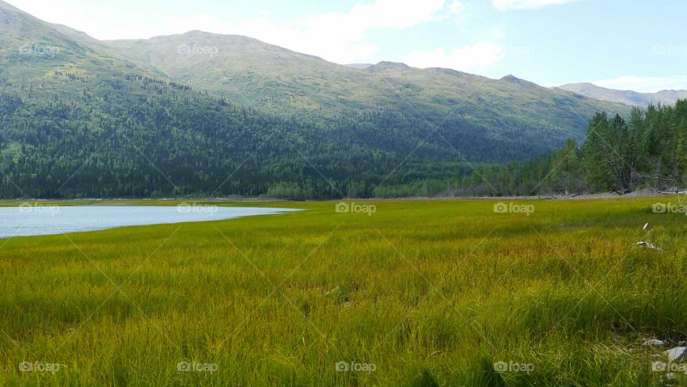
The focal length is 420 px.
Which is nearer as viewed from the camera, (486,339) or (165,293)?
(486,339)

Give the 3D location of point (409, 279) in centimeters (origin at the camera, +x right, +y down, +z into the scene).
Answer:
(142, 184, 897)

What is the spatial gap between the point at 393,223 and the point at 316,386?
27379 mm

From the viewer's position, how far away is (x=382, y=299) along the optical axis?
708 cm

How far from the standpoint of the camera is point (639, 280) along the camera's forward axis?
24.0 feet

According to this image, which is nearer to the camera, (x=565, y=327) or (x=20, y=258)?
(x=565, y=327)

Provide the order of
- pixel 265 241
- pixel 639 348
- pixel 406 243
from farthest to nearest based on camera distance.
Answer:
pixel 265 241 > pixel 406 243 > pixel 639 348

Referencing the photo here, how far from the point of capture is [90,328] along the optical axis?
6080mm

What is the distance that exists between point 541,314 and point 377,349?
2579mm

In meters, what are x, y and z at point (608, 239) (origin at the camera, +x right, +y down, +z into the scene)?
(8.55, 1.50, 13.54)

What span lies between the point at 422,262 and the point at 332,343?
7007mm

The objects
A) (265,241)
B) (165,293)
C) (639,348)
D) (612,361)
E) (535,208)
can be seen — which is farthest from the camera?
(535,208)

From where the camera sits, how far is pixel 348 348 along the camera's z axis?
4666mm

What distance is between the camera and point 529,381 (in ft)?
12.3

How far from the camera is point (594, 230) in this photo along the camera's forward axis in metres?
17.2

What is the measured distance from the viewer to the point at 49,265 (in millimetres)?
13450

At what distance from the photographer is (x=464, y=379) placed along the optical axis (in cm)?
374

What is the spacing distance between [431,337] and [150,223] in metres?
54.1

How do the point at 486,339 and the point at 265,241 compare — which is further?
the point at 265,241

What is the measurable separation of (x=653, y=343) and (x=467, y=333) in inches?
89.6

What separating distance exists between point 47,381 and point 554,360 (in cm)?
488

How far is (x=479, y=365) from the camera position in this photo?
382cm

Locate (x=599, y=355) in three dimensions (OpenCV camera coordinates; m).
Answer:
(2.46, 1.55, 4.04)
